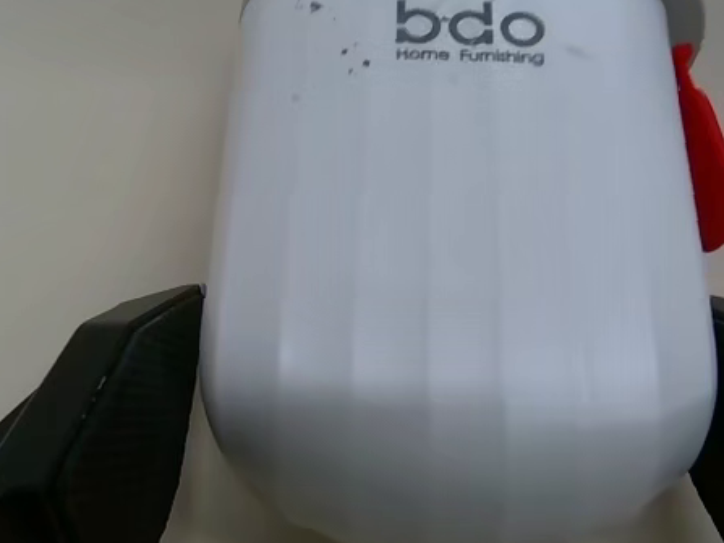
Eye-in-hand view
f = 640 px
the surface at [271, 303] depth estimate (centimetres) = 7
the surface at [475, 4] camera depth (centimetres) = 8
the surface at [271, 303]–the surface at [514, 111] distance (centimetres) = 4
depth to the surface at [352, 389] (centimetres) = 7
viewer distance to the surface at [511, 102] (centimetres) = 8
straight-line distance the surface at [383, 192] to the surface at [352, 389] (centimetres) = 2
